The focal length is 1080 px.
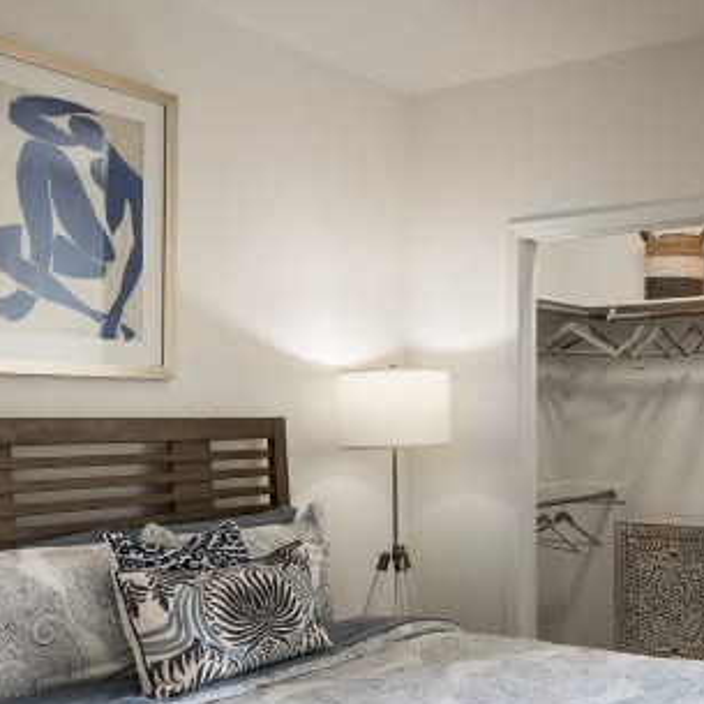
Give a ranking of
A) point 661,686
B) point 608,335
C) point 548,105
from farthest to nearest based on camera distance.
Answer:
1. point 608,335
2. point 548,105
3. point 661,686

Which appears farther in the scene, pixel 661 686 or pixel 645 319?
pixel 645 319

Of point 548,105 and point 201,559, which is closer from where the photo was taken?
point 201,559

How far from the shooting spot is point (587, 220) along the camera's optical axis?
411cm

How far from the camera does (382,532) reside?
4.42 metres

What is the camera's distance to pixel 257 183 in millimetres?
3953

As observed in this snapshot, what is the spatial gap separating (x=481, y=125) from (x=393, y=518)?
1.64 m

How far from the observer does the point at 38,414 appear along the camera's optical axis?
3.18m

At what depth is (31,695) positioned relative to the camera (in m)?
2.45

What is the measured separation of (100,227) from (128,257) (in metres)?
0.13

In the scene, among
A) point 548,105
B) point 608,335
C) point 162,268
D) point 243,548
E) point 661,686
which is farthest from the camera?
point 608,335

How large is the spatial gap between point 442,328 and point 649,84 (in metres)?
1.27

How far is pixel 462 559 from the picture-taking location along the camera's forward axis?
14.4ft

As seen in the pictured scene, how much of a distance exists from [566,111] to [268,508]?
1.91m

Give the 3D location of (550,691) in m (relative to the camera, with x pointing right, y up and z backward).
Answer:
(0.46, -0.79, -2.45)

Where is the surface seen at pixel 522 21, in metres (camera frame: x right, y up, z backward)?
(0.60, 1.14, -3.77)

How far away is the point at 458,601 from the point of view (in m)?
4.38

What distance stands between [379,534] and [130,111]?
1934mm

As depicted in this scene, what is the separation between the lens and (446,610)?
4407 millimetres

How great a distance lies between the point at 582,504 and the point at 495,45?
7.42ft

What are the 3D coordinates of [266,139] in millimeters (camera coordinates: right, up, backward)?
(-302, 764, -4004)

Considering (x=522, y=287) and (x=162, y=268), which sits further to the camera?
(x=522, y=287)

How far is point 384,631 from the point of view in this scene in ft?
10.1
